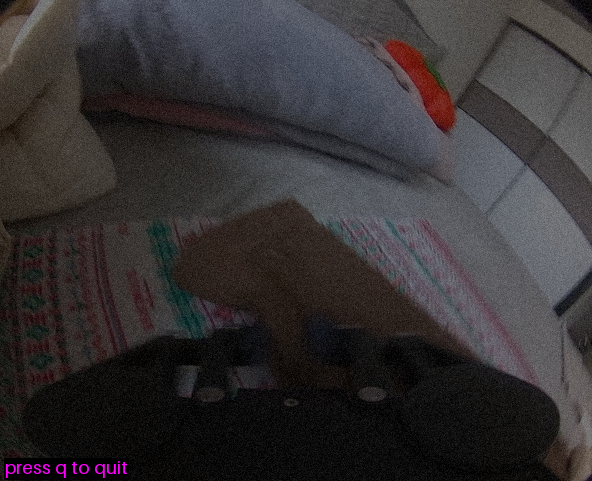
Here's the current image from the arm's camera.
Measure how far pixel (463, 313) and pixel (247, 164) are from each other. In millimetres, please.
306
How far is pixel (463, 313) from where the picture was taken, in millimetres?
284
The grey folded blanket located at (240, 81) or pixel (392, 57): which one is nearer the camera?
grey folded blanket located at (240, 81)
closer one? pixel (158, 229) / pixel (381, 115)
pixel (158, 229)
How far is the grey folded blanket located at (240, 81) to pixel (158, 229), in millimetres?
179
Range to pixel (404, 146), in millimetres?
445
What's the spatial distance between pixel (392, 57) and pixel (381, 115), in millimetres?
481
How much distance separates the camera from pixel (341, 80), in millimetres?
298
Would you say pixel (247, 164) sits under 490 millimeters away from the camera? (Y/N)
Y
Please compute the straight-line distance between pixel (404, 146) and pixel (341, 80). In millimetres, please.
207
